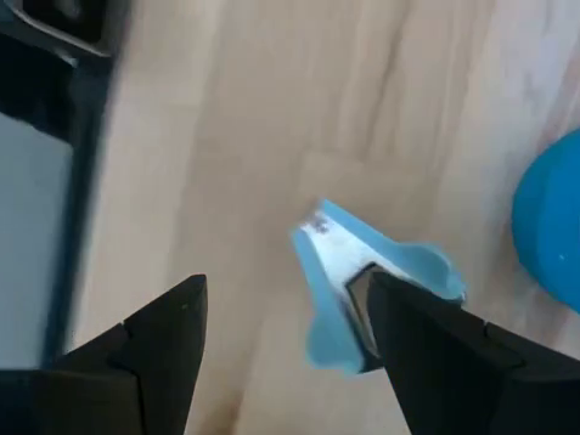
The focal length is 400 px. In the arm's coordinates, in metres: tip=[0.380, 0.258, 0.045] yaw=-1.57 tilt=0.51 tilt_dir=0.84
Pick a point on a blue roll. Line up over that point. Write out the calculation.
Blue roll: pixel (572, 174)
Going straight down, the gripper lands at: (311, 273)
Gap right in the picture ≈ 0.071 m
Gap up in the picture ≈ 0.032 m
Picture right, in the arm's axes = (cos(yaw), sin(yaw)) = (cos(-1.57), sin(-1.57)) = (0.001, -1.000)
Picture up, in the arm's axes = (-sin(yaw), cos(yaw)) = (1.000, 0.001)
Move = gap right × picture right + gap up × picture up = 0.071 × (0.001, -1.000) + 0.032 × (1.000, 0.001) = (0.032, -0.071) m
Target = tip + move = (0.380, 0.258) + (0.032, -0.071) = (0.412, 0.187) m
Distance to move = √(0.032² + (-0.071)²) = 0.078 m
Lined up before the move (within 0.02 m)? 0.078 ≥ 0.02, so no
